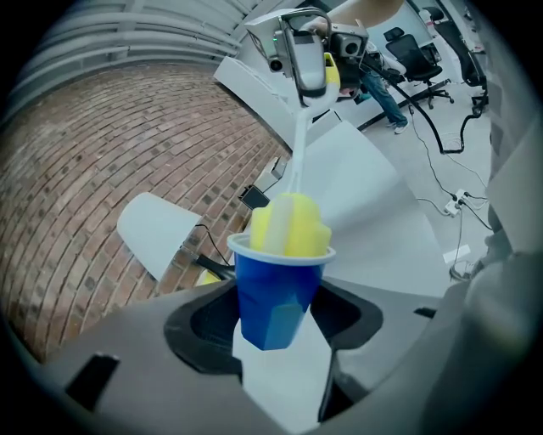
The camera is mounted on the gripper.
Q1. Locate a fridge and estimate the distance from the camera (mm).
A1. I can't spot any fridge.

